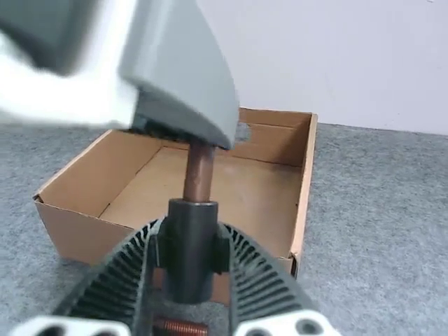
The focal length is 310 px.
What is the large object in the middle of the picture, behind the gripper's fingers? an open cardboard box
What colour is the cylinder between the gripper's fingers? The cylinder between the fingers is black.
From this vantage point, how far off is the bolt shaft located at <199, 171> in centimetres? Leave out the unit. 11.7
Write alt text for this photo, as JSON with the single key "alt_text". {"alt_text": "A gripper's black ridged fingers around a dark cylinder with a brown shaft, in front of an open cardboard box on a grey surface."}
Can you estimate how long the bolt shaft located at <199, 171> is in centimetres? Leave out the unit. 2.2
